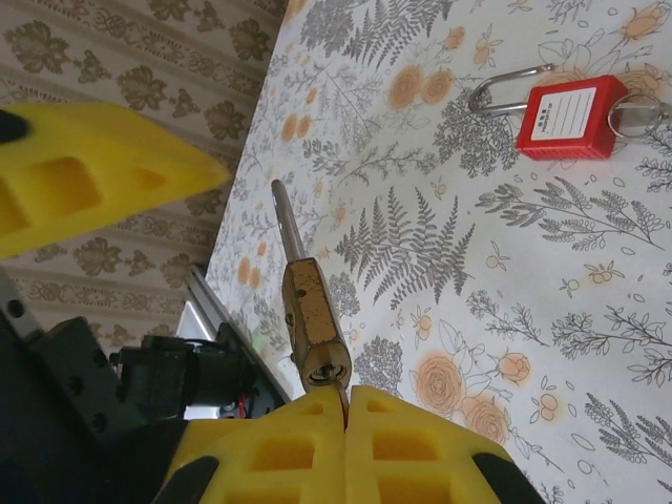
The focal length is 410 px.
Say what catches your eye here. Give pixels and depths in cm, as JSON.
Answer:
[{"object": "small brass padlock", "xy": [312, 320], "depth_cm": 9.4}, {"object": "tiny red-headed key", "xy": [342, 396], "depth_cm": 8.5}]

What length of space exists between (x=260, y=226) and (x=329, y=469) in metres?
0.51

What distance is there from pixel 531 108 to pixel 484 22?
0.11 metres

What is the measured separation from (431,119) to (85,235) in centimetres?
58.8

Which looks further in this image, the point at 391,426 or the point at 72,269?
the point at 72,269

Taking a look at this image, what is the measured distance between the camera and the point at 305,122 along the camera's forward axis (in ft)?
1.66

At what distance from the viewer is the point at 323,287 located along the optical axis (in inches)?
3.95

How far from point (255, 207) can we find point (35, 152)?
0.51 m

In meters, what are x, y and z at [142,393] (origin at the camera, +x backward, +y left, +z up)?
(-0.398, 0.193, -0.139)

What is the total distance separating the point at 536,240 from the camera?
241mm

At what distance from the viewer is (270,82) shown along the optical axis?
626mm

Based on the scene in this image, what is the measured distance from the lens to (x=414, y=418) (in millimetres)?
75

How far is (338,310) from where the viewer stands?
1.253ft

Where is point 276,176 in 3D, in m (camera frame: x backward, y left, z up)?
(-0.541, 0.082, 0.099)

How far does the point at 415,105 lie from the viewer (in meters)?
0.35

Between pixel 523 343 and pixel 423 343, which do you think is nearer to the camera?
pixel 523 343

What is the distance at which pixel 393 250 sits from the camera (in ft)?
1.11

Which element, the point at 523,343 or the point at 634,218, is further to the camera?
the point at 523,343
